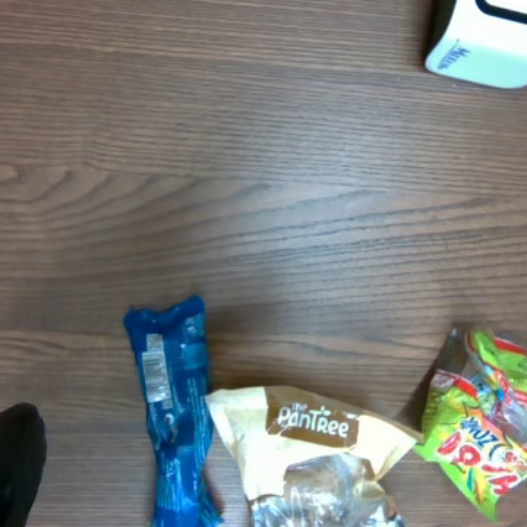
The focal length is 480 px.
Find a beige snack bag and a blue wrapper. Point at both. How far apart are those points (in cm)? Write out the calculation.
Beige snack bag: pixel (314, 447), depth ≈ 34.5 cm
Blue wrapper: pixel (167, 331), depth ≈ 34.8 cm
Difference in the image plane ≈ 13.6 cm
Depth difference = 34.8 - 34.5 = 0.3 cm
Total distance = √(difference in the image plane² + depth difference²) = √(13.6² + 0.3²) = 13.6 cm
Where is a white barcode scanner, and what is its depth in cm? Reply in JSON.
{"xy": [501, 38], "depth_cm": 32.8}
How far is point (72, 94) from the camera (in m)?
0.352
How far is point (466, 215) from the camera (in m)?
0.396
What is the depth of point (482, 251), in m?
0.400
